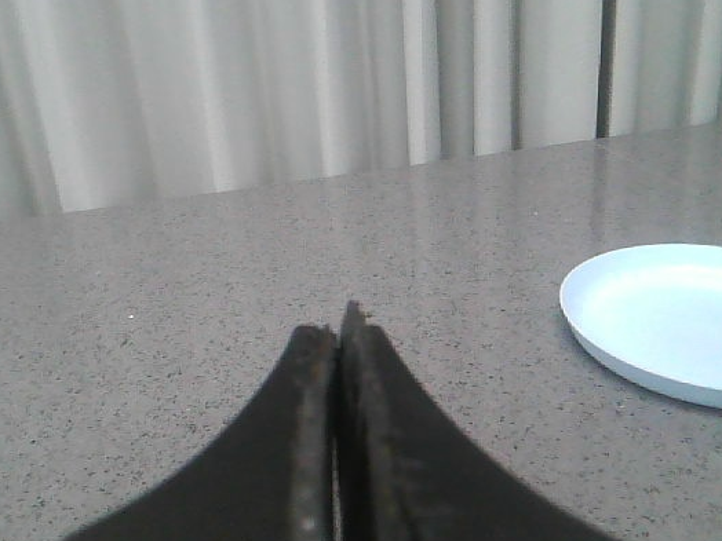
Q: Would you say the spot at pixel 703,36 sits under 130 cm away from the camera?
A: yes
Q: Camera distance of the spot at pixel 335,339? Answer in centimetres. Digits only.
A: 12.0
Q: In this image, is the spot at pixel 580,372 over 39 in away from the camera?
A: no
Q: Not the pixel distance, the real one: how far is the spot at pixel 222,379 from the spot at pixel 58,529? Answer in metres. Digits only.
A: 0.133
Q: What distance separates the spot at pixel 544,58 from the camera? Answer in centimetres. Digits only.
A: 82.3
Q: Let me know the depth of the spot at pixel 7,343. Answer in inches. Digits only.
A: 20.3
